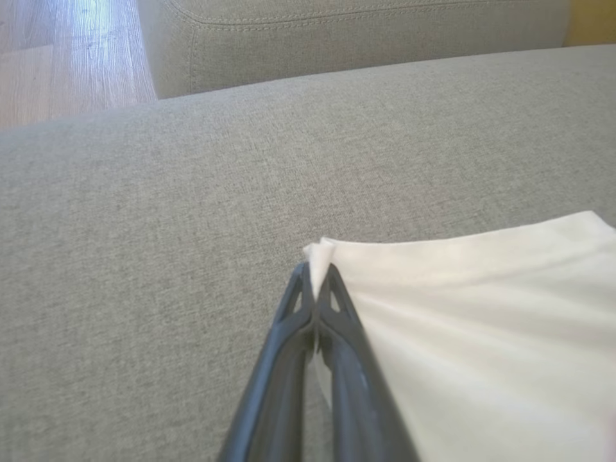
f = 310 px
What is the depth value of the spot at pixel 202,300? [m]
Approximately 0.125 m.

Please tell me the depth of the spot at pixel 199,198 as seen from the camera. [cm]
15.2 cm or so.

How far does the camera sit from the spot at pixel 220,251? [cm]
About 13.7 cm.

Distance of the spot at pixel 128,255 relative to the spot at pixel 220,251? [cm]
Around 4.0 cm, point to point.

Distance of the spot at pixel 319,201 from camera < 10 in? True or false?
True

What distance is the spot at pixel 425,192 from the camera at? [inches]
Its depth is about 6.1 in.

